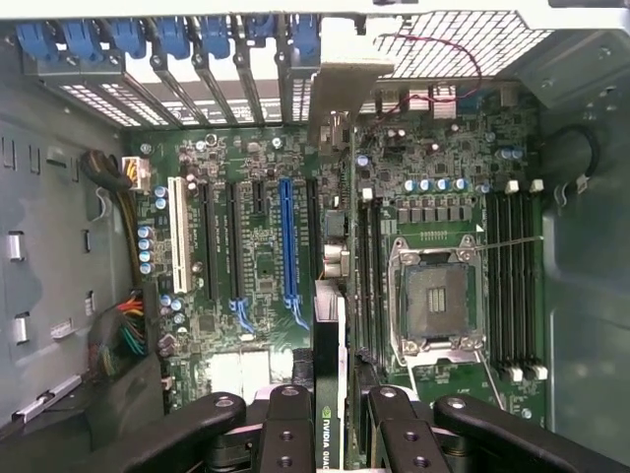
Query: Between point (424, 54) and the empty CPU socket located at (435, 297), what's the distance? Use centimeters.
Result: 17.7 cm
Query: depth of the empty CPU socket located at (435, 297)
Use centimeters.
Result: 30.8 cm
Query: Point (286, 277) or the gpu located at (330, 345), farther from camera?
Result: point (286, 277)
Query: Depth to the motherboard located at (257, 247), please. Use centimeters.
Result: 30.1 cm
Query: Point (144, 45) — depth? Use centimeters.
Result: 18.2 cm
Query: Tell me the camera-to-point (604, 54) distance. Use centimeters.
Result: 19.5 cm
